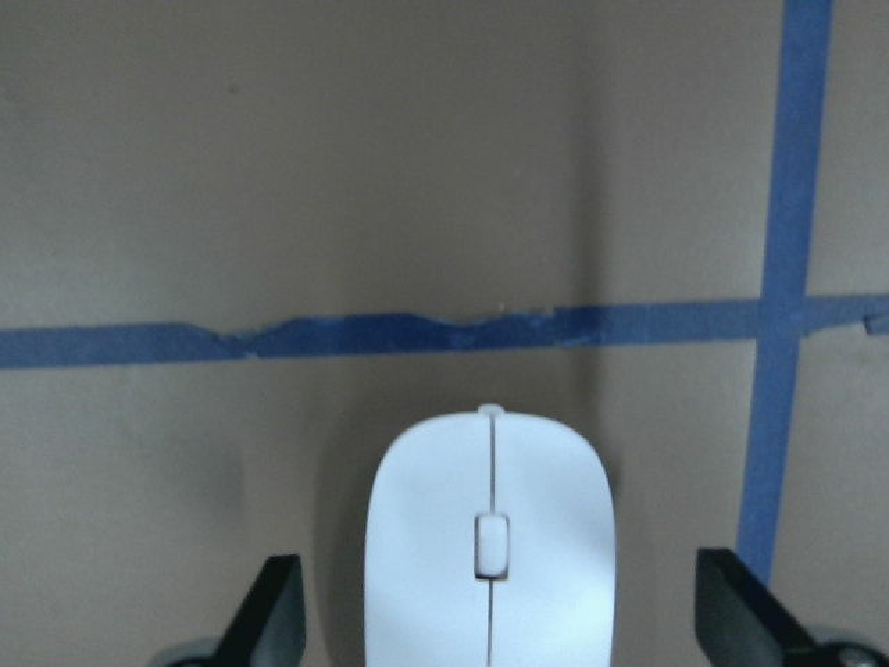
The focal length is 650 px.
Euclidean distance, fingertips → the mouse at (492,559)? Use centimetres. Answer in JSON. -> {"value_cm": 2.0}
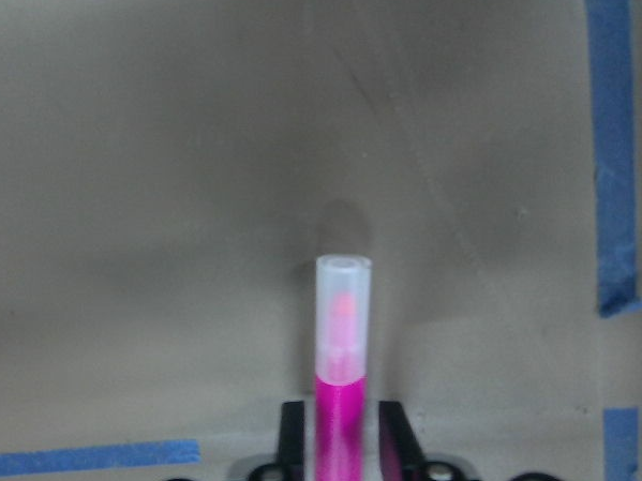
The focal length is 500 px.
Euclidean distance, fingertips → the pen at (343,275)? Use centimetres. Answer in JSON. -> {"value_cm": 5.3}
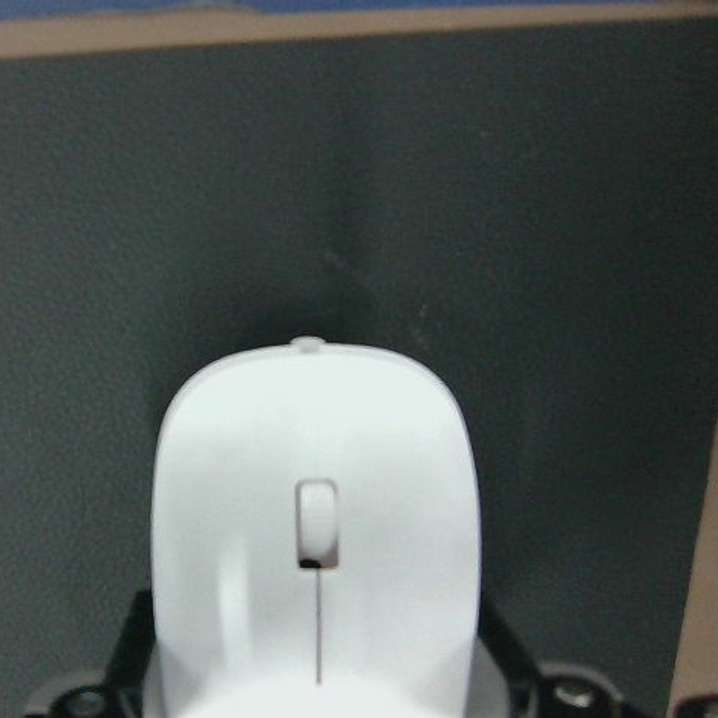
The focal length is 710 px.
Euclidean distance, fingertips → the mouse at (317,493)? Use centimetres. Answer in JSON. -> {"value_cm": 5.1}
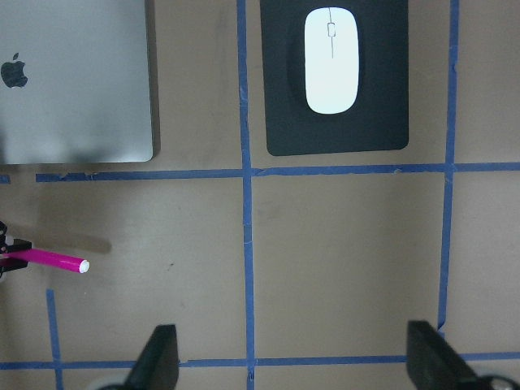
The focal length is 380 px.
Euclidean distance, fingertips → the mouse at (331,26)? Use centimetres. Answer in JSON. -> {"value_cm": 34.3}
